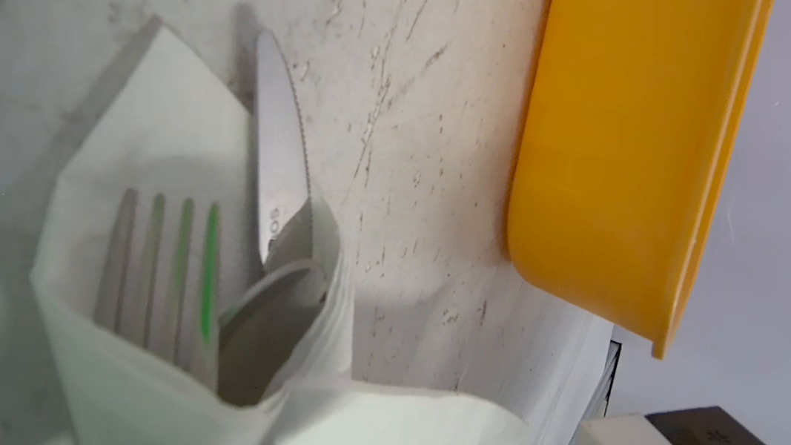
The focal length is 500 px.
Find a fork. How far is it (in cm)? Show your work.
Pixel: (157, 299)
Edge pixels: (101, 277), (217, 296)
Size in pixels = √((217 - 101)² + (296 - 277)²) = 118 px
Physical size ≈ 1.8 cm
Distance = focal length × physical size / size in pixels = 500 × 1.8 / 118 = 7.6 cm
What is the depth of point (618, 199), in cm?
17.1
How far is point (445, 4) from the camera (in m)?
0.139
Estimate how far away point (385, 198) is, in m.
0.137
